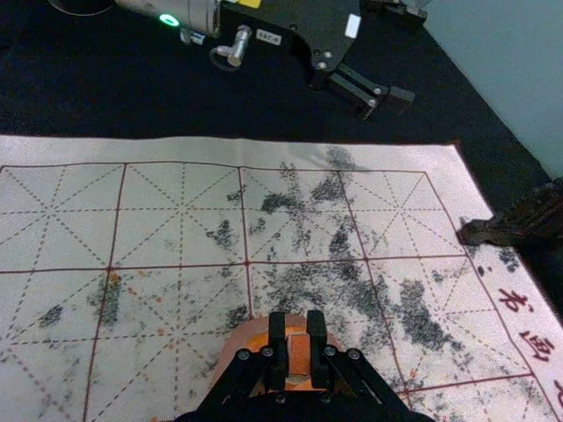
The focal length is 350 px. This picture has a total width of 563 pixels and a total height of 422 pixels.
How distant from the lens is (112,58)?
0.389 meters

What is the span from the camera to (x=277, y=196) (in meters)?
0.310

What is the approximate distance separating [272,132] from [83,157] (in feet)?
0.583

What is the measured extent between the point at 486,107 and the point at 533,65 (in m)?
0.067

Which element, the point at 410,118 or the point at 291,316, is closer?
the point at 291,316

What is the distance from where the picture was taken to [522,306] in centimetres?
28.0

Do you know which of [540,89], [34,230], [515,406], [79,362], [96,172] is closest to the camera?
[79,362]

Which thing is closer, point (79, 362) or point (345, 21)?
point (79, 362)

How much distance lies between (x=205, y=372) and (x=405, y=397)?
0.430 ft

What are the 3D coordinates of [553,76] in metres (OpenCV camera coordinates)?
(0.309, -0.152, 0.387)

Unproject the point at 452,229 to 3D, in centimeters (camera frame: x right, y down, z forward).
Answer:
(16.0, 1.7, 31.9)

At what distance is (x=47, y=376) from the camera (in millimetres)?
201

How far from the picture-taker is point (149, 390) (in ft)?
0.673

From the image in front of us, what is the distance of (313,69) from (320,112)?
16.2 cm

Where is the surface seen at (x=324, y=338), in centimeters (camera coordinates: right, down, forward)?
(2.0, 5.6, 15.2)

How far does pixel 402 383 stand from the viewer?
0.230m

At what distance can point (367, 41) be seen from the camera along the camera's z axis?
1.709 feet

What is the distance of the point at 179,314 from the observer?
23.4 centimetres

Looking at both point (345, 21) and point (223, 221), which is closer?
point (345, 21)

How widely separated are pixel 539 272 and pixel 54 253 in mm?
396

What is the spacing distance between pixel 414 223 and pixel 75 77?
37.3 cm

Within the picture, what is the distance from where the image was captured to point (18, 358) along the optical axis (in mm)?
204

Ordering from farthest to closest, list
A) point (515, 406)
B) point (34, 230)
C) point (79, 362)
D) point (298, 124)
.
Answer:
point (298, 124)
point (34, 230)
point (515, 406)
point (79, 362)
